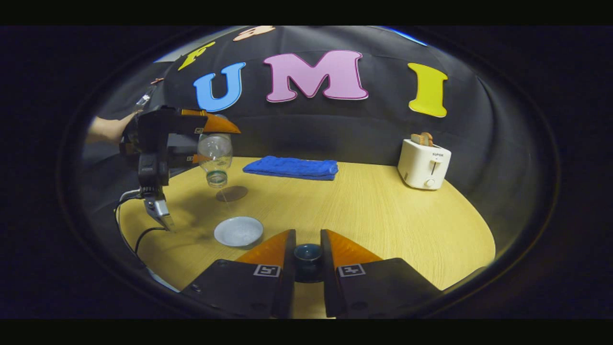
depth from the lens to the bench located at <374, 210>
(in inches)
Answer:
Somewhere near 14.2 in.
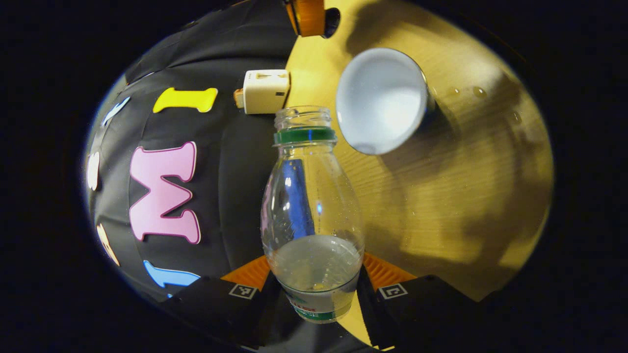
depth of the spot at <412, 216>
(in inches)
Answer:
Somewhere near 4.0 in.
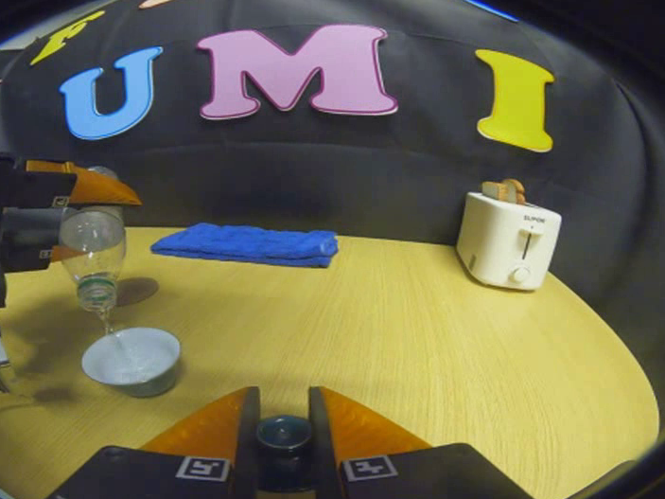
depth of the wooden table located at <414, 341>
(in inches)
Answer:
Somewhere near 13.3 in.
